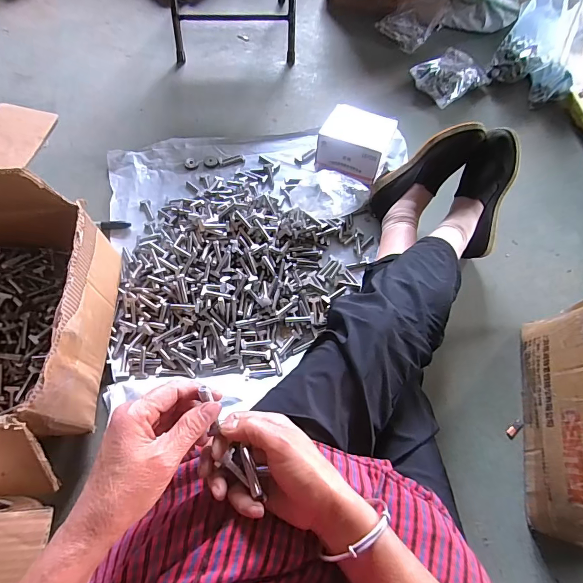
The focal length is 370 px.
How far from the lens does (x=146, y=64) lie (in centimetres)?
101.5

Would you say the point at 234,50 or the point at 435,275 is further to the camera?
the point at 234,50

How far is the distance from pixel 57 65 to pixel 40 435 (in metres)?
1.00

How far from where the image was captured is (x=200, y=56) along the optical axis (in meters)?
1.03

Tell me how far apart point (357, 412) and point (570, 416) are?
0.38 meters

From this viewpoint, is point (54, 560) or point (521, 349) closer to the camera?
point (54, 560)

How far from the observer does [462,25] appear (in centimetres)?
115.9

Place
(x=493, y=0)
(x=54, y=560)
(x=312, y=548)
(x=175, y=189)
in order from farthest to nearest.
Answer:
(x=493, y=0) → (x=175, y=189) → (x=312, y=548) → (x=54, y=560)

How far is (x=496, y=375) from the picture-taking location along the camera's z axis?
70.1 cm

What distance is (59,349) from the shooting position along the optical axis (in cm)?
50.0

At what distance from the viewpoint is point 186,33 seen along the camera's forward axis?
105.4cm

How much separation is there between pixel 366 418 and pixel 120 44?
3.942 ft

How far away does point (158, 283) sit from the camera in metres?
0.70

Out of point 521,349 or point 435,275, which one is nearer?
point 435,275

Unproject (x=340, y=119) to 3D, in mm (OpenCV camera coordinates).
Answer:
(110, -382, 826)

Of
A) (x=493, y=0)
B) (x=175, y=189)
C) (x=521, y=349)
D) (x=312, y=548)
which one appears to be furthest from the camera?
(x=493, y=0)

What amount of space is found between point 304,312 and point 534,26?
96.9 centimetres

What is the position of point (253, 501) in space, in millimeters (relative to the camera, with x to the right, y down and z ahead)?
(-31, 168, 298)

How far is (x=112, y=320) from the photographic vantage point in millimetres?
677

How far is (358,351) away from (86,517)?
0.28 meters

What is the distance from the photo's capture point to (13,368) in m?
0.57

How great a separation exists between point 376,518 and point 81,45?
4.368 feet

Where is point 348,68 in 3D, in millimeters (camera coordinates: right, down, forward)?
(165, -646, 1075)
